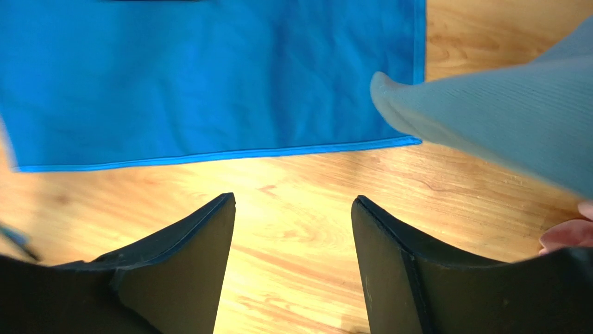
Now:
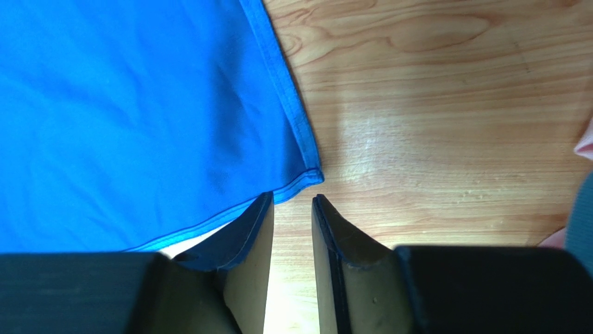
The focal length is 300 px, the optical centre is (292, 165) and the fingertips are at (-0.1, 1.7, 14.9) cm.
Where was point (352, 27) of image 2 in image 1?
[480, 56]
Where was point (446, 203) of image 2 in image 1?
[498, 181]
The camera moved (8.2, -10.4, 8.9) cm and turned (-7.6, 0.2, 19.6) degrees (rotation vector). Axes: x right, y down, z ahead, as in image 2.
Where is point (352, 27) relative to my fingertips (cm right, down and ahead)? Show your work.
Match in image 1: (480, 56)
Lens distortion: small
Without the rotation = (480, 56) rotated by (7.6, -0.2, -19.6) degrees = (435, -53)
Shift in x = 435 - 352 = 83 px
Pixels from centre = 435 - 292 = 143 px
Depth = (focal length * move right - pixels from centre * move ahead) / shift = (300 * 8.2 - 143 * 8.9) / 83 = (2460 - 1272.7) / 83 = 1187.3 / 83 = 14.3 cm
Right of the camera = (x - centre x) * depth / focal length = (352 - 292) * 14.3 / 300 = 2.9 cm
Down from the camera = (y - centre y) * depth / focal length = (27 - 165) * 14.3 / 300 = -6.6 cm
From the fingertips = (right, down, depth) - fingertips = (2.9, -6.6, 14.3) - (-0.1, 1.7, 14.9) = (3.0, -8.3, -0.6) cm
Between the fingers? no
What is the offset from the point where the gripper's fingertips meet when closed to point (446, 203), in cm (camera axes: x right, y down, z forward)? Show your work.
Match in image 1: (498, 181)
Lens distortion: small
Without the rotation = (498, 181) rotated by (7.6, -0.2, -19.6) degrees = (487, 71)
Shift in y = 71 - 203 = -132 px
Pixels from centre = 71 - 165 = -94 px
Depth = (focal length * move down - pixels from centre * move ahead) / shift = (300 * (-10.4) - (-94) * 8.9) / (-132) = (-3120 - (-836.6)) / (-132) = -2283.4 / (-132) = 17.3 cm
Right of the camera = (x - centre x) * depth / focal length = (446 - 292) * 17.3 / 300 = 8.9 cm
Down from the camera = (y - centre y) * depth / focal length = (203 - 165) * 17.3 / 300 = 2.2 cm
From the fingertips = (right, down, depth) - fingertips = (8.9, 2.2, 17.3) - (-0.1, 1.7, 14.9) = (9.0, 0.5, 2.4) cm
Between the fingers? no
